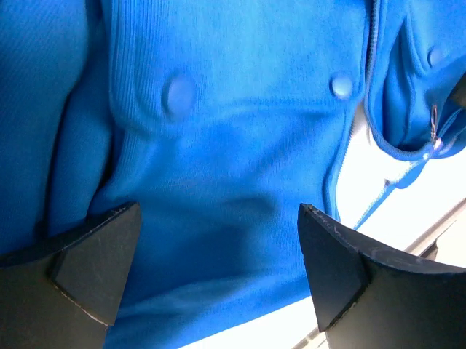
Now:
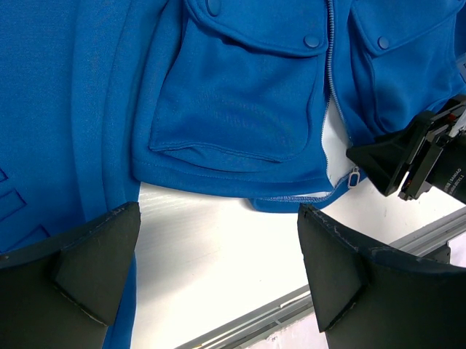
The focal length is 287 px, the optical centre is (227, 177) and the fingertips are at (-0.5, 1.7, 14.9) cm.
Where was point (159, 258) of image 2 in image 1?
out of view
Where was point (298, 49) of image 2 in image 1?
[319, 101]
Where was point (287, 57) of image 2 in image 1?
[302, 115]
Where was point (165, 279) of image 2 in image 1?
out of view
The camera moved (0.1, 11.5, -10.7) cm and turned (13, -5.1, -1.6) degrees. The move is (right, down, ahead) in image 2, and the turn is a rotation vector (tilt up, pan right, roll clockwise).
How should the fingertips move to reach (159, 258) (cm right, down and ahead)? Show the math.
Same point in image 1: out of view, so can't triangulate
Depth by eye ~ 27.5 cm
Right of the camera = (x - centre x) * depth / focal length = (159 - 227) * 27.5 / 287 = -6.5 cm
Down from the camera = (y - centre y) * depth / focal length = (258 - 177) * 27.5 / 287 = 7.8 cm
Offset = (right, down, depth) - fingertips = (-6.5, 7.8, 27.5) - (-0.5, 1.7, 14.9) = (-6.0, 6.1, 12.6) cm
Is that point where the fingertips would close? no
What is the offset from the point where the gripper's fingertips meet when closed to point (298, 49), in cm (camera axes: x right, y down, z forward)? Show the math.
Same point in image 1: (319, 101)
Lens distortion: small
Without the rotation = (319, 101) rotated by (-13, 5.1, 1.6) degrees = (346, 169)
Disparity in y = 169 - 49 = 120 px
Pixels from centre = 169 - 177 = -8 px
Depth = (focal length * move down - pixels from centre * move ahead) / disparity = (287 * 11.5 - (-8) * (-10.7)) / 120 = (3300.5 - 85.6) / 120 = 3214.9 / 120 = 26.8 cm
Right of the camera ~ 6.7 cm
Down from the camera ~ -12.1 cm
Offset = (right, down, depth) - fingertips = (6.7, -12.1, 26.8) - (-0.5, 1.7, 14.9) = (7.2, -13.8, 11.9) cm
Is that point where the fingertips would close? no
